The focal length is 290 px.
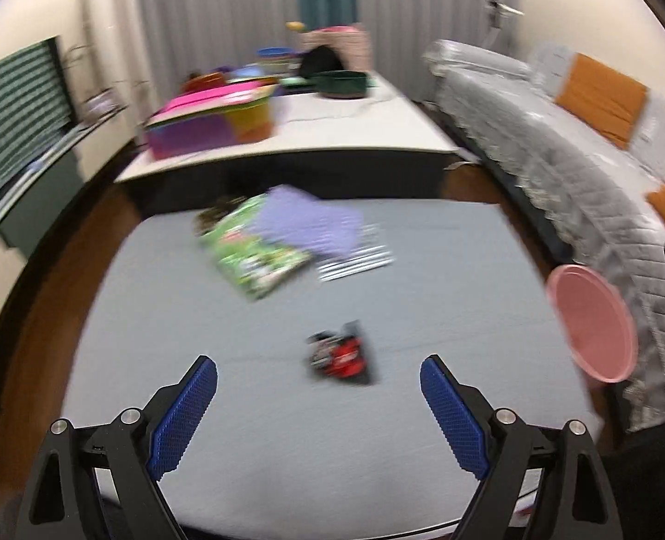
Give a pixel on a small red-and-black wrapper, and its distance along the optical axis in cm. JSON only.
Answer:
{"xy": [341, 354], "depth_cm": 26.6}

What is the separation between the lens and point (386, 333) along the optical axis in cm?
30.6

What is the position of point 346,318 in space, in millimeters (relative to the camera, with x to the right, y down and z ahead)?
(16, 55, 319)

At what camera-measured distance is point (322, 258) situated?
1.238 ft

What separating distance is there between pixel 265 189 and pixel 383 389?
0.349 m

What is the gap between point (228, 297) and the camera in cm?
34.0

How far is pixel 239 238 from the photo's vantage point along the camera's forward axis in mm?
361

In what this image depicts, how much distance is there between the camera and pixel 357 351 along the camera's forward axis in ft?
0.898

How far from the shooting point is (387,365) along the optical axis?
28.0 cm

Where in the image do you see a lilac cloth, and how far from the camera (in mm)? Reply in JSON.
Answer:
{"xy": [310, 225], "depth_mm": 372}

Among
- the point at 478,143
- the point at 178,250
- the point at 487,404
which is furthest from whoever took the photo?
the point at 478,143

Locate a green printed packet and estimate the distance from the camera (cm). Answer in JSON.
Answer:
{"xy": [250, 257], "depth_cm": 35.8}

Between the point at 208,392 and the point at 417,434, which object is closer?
the point at 208,392

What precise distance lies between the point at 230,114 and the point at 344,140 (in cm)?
18.4

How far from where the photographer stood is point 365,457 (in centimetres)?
21.8

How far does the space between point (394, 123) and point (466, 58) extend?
1414 millimetres

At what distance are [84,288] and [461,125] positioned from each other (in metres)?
1.851

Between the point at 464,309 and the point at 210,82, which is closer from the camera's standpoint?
the point at 464,309

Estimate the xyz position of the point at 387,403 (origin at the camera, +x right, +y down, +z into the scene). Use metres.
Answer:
(0.055, 0.130, 0.253)

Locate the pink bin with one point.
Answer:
(592,323)

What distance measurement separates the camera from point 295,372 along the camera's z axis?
0.276m
